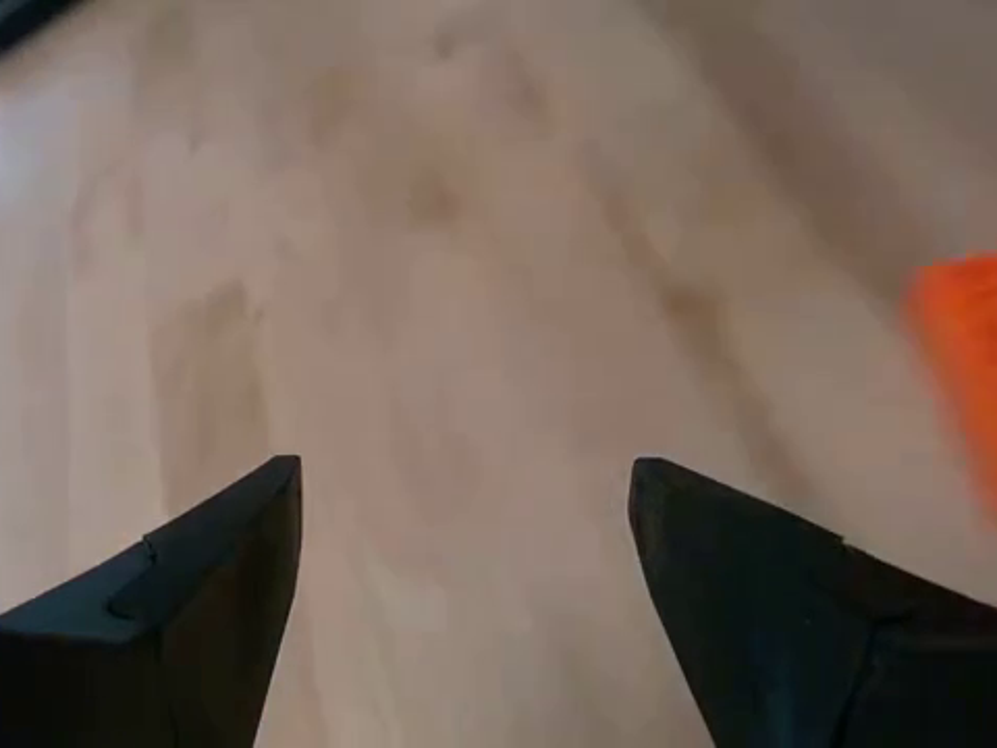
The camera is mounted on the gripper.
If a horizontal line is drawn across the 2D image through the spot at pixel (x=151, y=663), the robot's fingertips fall above it.
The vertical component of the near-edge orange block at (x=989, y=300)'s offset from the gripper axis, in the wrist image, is 2cm up.
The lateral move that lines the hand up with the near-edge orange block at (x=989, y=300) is 12cm right.
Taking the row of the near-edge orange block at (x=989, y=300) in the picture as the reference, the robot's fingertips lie below it.
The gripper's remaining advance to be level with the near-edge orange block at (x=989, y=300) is 5cm.
